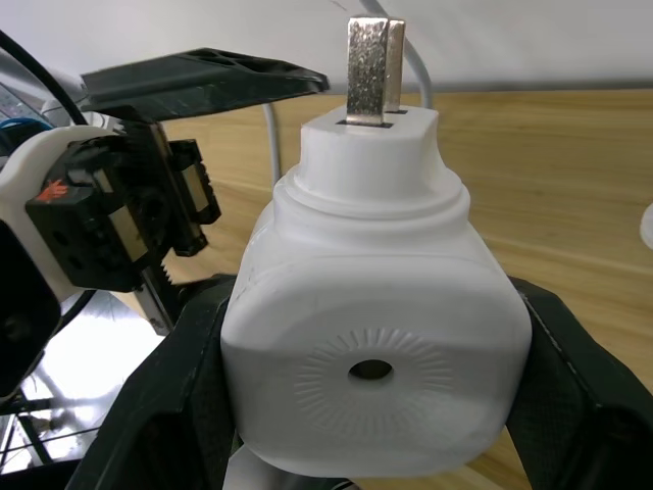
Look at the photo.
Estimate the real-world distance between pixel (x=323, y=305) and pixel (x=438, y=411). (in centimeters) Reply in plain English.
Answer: Pixel (x=323, y=305) and pixel (x=438, y=411) sit about 3.5 cm from each other.
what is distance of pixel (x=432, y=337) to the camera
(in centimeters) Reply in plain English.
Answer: In camera coordinates, pixel (x=432, y=337) has a depth of 6.8 cm.
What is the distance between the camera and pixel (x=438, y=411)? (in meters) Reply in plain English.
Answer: In camera coordinates, pixel (x=438, y=411) has a depth of 0.078 m.
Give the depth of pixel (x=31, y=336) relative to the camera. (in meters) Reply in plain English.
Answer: The camera is separated from pixel (x=31, y=336) by 0.127 m.
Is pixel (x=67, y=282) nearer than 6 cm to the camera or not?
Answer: Nope
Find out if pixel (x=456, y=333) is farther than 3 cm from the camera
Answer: Yep
